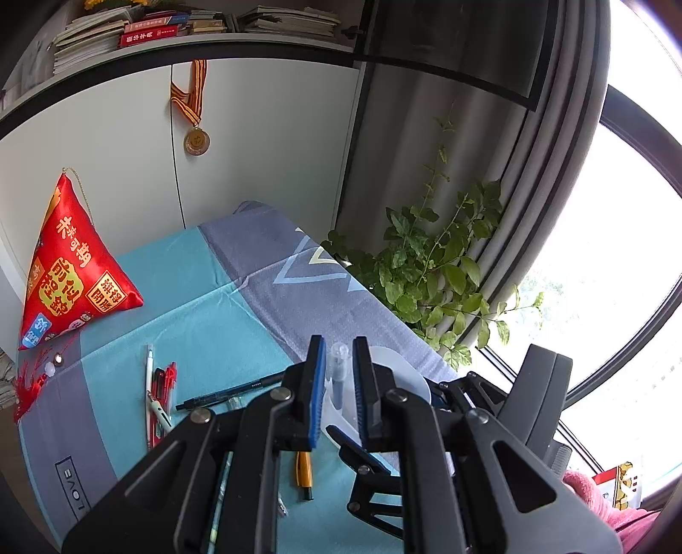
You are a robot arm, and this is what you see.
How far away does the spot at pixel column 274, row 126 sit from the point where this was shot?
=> 57.4 centimetres.
